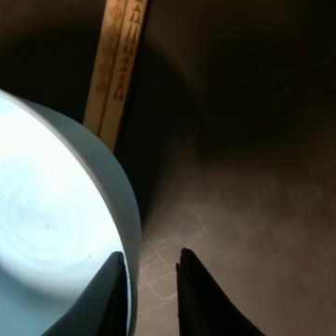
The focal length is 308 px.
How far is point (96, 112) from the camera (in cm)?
13.1
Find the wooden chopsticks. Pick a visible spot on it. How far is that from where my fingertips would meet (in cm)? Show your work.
Where the fingertips would meet: pixel (145, 277), depth: about 9.5 cm
Wooden chopsticks: pixel (116, 62), depth: about 12.5 cm
Ahead = object depth - fingertip depth = 12.5 - 9.5 = 3.0 cm
Right of the fingertips: about -1.2 cm
Down from the fingertips: about -7.7 cm
Distance = sqrt(ahead^2 + right^2 + down^2) = sqrt(3.0^2 + (-1.2)^2 + (-7.7)^2) = 8.4 cm
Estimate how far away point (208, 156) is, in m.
0.131
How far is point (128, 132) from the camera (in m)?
0.134
